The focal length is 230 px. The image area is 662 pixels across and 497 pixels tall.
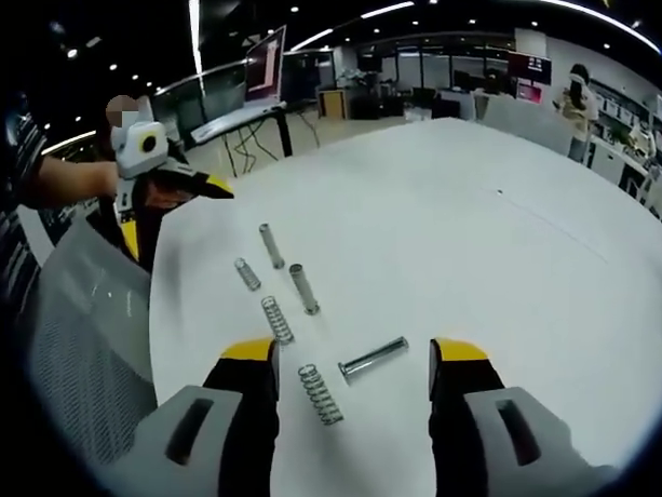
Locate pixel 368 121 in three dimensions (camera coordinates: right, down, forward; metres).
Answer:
(0.783, -2.739, 4.362)

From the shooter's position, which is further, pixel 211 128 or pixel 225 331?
pixel 211 128

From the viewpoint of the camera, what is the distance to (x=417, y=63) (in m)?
3.442

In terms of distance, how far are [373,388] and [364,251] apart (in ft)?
0.527

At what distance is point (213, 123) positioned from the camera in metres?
0.609

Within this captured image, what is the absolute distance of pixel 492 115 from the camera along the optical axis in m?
0.771

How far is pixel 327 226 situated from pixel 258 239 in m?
0.104

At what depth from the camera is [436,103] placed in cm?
357.7

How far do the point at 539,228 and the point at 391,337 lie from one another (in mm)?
295

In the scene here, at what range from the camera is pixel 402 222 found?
0.304 meters

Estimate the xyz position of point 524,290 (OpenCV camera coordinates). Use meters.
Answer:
(0.209, 0.047, 0.181)

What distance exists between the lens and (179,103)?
3.448 meters

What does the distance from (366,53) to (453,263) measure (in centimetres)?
585.3

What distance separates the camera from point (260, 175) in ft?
1.750

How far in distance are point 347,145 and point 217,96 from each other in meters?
5.064

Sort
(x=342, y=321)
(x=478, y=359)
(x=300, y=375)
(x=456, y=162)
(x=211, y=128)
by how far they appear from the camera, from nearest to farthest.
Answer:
1. (x=478, y=359)
2. (x=300, y=375)
3. (x=342, y=321)
4. (x=456, y=162)
5. (x=211, y=128)

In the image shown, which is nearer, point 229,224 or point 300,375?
point 300,375

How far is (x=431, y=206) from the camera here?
12.64 inches

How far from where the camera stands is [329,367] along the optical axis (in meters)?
0.172

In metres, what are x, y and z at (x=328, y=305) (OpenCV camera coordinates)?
(-0.002, 0.056, 0.222)

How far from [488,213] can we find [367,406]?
1.030 ft

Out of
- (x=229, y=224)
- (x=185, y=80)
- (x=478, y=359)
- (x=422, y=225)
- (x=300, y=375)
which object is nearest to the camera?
(x=478, y=359)

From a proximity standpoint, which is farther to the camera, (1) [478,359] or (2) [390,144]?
(2) [390,144]
